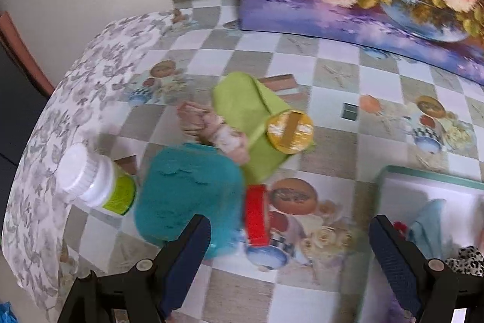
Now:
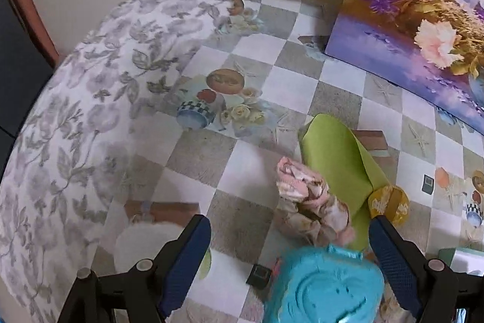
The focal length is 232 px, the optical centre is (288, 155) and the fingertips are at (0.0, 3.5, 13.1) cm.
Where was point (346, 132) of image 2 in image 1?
[250, 80]
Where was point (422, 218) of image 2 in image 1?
[345, 143]
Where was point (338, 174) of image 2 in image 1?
[243, 114]
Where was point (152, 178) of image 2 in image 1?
[110, 145]
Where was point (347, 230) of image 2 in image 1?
[239, 151]
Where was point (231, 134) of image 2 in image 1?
[162, 102]
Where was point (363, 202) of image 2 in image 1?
[263, 131]
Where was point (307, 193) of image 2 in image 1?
[201, 125]
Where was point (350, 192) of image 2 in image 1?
[252, 126]
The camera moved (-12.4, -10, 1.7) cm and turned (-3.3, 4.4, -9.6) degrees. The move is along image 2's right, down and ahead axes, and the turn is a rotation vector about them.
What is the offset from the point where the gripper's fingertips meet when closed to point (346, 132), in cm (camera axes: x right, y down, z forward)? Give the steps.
Same point in image 1: (250, 80)
Lens distortion: small
Corrected for the turn = (250, 80) rotated by (3.3, -4.4, 9.6) degrees = (245, 57)
Disparity in x = 245 − 346 = -101 px
Pixels from centre = 245 − 288 = -43 px
Depth = (focal length × move right − pixels from centre × move ahead) ÷ disparity = (232 × (-12.4) − (-43) × 1.7) ÷ (-101) = (-2876.8 − (-73.1)) ÷ (-101) = -2803.7 ÷ (-101) = 27.8 cm
Right of the camera ≈ 7.1 cm
Down from the camera ≈ -2.8 cm
From the fingertips = (right, down, depth) − fingertips = (7.1, -2.8, 27.8) − (0.0, 3.5, 13.1) = (7.1, -6.3, 14.7) cm
Is that point where the fingertips would close? no
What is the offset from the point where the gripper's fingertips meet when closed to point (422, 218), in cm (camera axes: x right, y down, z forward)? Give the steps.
Same point in image 1: (345, 143)
Lens distortion: too large to triangulate
Depth by eye ≈ 25.5 cm
Right of the camera ≈ 17.3 cm
Down from the camera ≈ 8.1 cm
From the fingertips = (right, down, depth) − fingertips = (17.3, 8.1, 25.5) − (0.0, 3.5, 13.1) = (17.3, 4.6, 12.4) cm
Is that point where the fingertips would close? no
